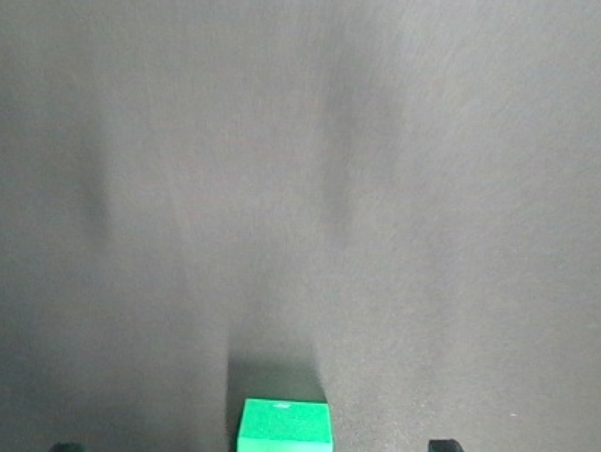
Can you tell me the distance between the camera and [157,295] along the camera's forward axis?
9.30 inches

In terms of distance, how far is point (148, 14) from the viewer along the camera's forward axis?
22.1 centimetres

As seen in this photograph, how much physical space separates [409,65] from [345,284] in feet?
0.289

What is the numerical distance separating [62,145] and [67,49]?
3.6 cm

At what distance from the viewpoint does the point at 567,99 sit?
226 millimetres

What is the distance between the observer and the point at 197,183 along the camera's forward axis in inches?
9.07

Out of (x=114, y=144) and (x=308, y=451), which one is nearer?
(x=308, y=451)

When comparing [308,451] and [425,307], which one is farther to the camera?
[425,307]

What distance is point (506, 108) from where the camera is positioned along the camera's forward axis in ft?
0.744

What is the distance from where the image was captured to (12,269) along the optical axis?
0.768ft

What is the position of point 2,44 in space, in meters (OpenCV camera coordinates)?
(-0.112, -0.068, 0.222)

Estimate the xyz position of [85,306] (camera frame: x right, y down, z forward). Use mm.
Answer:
(-88, 33, 236)

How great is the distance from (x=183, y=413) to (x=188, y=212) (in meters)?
0.086

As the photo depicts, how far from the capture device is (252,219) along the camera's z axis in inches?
9.16

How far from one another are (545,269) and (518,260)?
1.2cm

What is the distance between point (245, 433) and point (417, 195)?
112mm

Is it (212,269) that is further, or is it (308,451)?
(212,269)

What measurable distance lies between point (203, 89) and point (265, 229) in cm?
5.8

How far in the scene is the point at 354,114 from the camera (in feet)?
0.744

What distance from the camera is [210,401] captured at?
24.3cm

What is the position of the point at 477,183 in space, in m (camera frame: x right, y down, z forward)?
(0.070, -0.016, 0.231)
